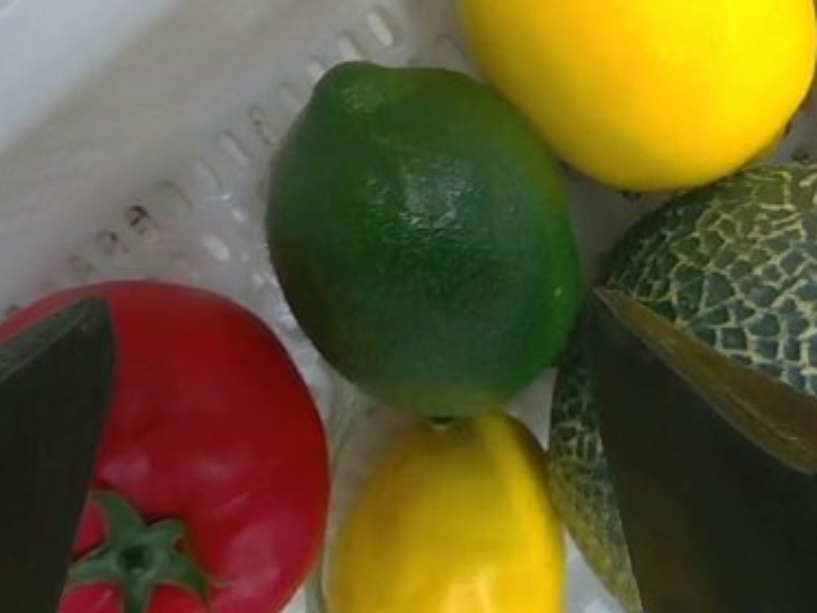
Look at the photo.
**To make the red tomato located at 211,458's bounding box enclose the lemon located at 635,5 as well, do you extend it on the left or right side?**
right

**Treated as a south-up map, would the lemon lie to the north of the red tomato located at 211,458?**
no

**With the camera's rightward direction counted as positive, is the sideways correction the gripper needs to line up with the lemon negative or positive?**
positive

